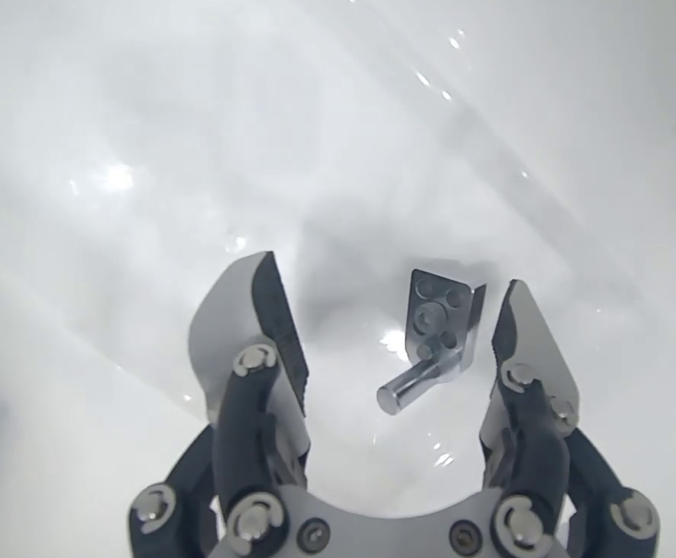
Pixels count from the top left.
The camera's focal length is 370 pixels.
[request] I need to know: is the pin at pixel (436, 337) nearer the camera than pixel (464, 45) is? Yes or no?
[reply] No
